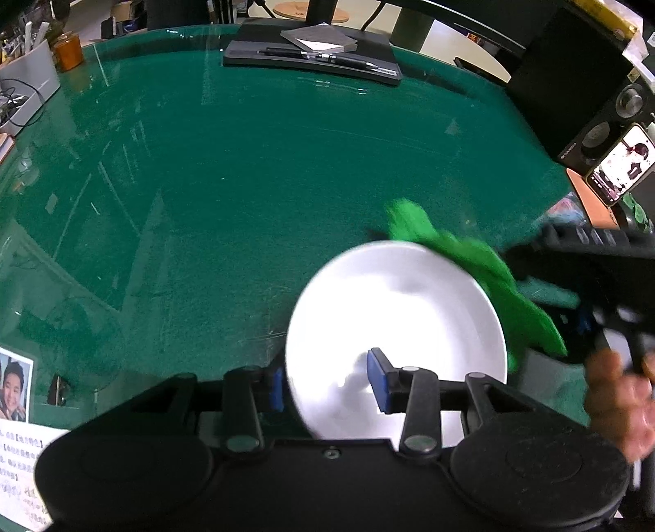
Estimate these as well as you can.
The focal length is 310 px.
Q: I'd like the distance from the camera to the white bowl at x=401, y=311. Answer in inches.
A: About 6.3in
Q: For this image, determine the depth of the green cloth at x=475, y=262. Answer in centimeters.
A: About 15.1cm
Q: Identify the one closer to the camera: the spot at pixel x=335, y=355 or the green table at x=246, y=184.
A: The spot at pixel x=335, y=355
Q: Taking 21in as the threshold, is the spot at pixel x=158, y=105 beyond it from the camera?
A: No
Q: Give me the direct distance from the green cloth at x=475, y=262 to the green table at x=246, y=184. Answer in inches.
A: About 6.3in
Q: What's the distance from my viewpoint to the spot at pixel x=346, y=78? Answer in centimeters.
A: About 29.4cm
